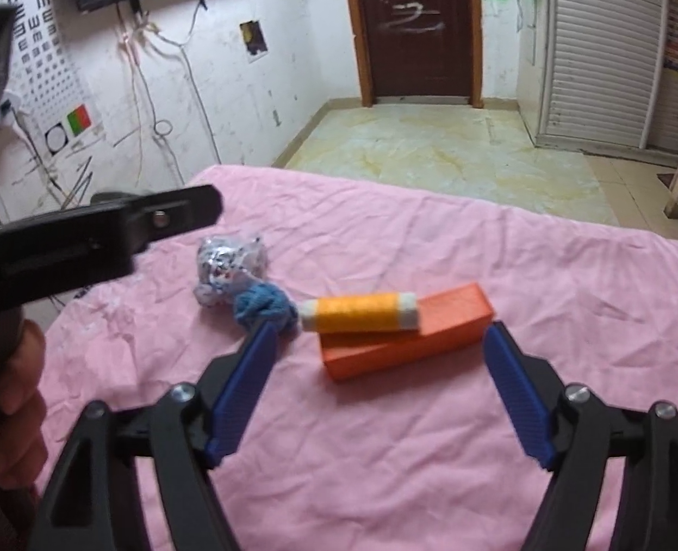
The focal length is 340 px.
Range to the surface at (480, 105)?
2017 millimetres.
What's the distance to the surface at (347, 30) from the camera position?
1886 millimetres.
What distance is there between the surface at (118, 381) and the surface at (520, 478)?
247 millimetres.
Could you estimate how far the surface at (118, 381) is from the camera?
190 millimetres.
